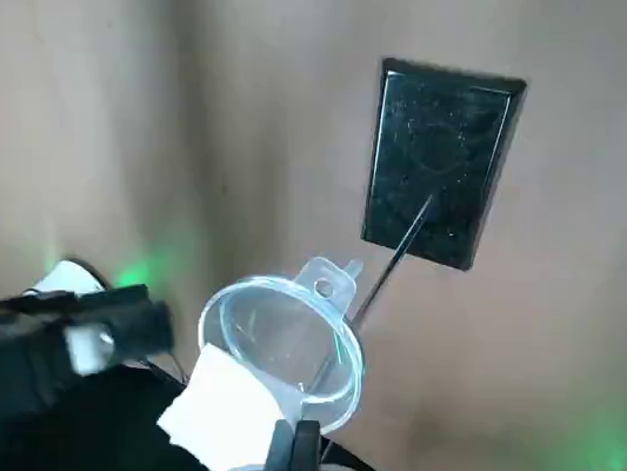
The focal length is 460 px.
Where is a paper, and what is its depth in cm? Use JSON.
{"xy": [222, 419], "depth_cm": 17.1}
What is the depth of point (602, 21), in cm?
36.0
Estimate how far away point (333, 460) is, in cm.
88.7
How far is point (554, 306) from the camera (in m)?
0.512
